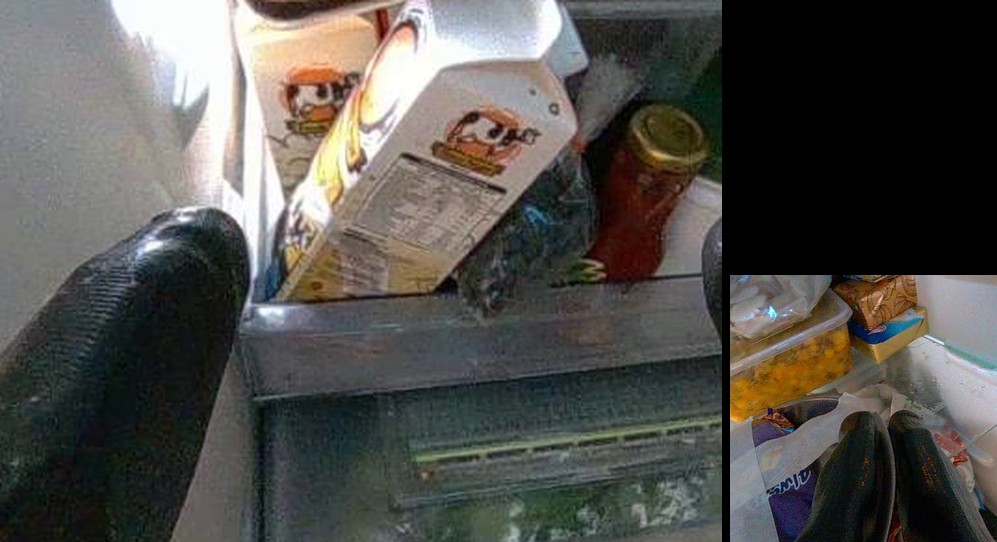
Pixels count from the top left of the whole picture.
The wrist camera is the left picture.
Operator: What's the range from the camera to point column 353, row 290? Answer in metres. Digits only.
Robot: 0.379
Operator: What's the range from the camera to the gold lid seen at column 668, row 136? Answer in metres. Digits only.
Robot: 0.333
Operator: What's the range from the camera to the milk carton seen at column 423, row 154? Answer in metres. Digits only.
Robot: 0.307
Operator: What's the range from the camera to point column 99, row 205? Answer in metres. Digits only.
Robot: 0.213
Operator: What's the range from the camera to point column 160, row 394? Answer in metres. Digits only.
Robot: 0.078
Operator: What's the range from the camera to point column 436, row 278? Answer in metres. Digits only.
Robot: 0.375
